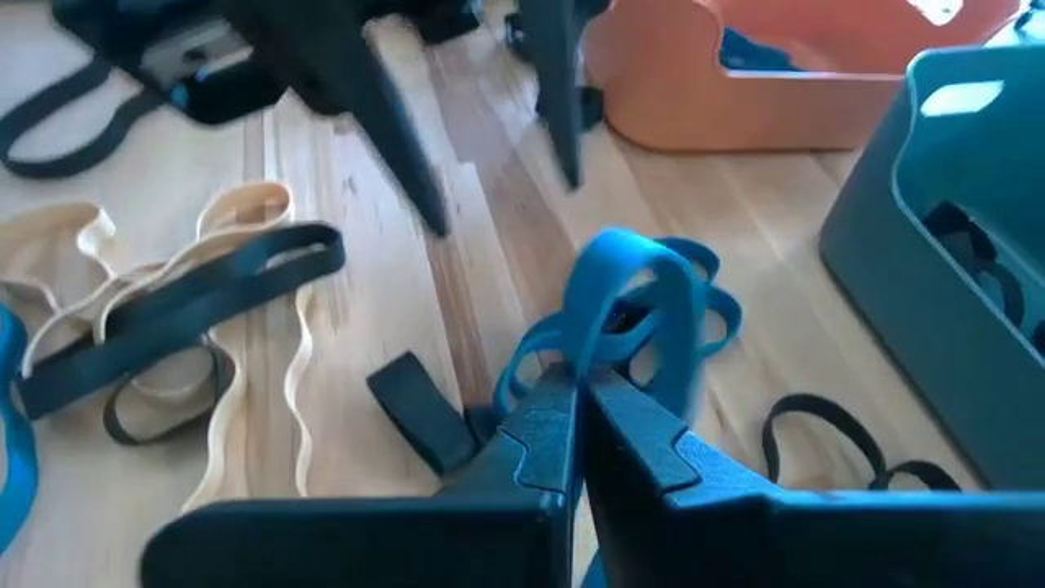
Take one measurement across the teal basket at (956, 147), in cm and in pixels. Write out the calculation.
Real size ≈ 19.4 cm
Edge pixels: (932, 51), (932, 409)
Size in pixels = 409 - 51 = 358 px
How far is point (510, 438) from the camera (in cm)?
7.1
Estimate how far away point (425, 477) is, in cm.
23.7
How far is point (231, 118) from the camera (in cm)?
18.0
